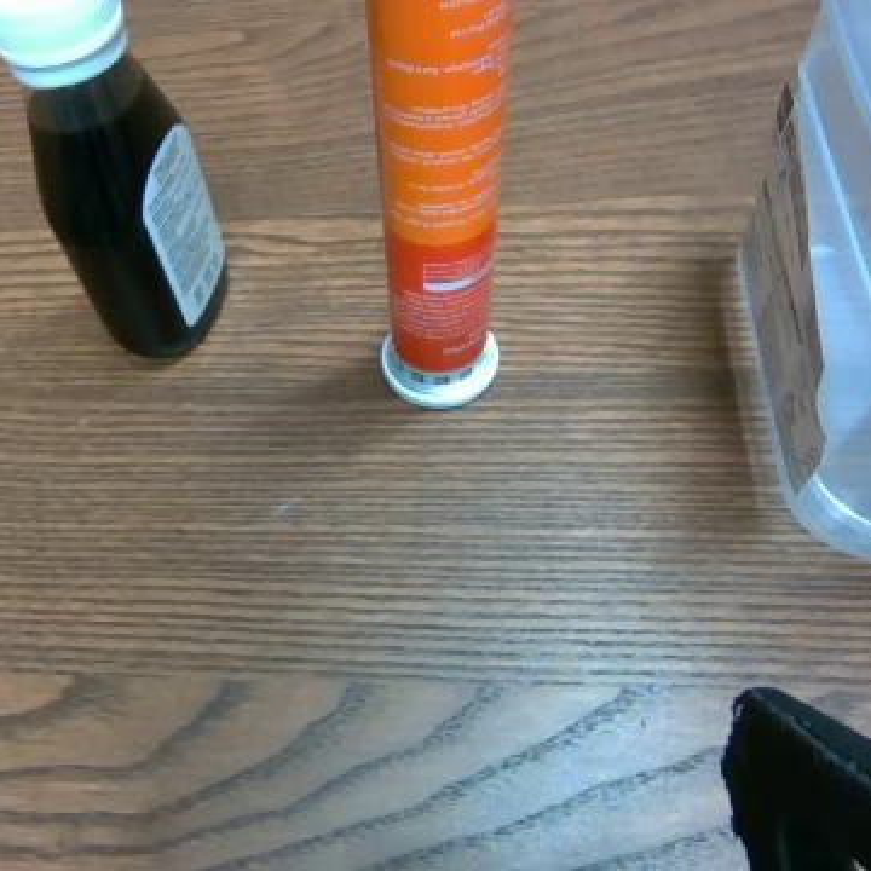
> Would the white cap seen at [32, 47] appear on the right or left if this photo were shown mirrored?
Right.
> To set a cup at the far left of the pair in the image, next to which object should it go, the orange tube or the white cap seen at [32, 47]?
The white cap.
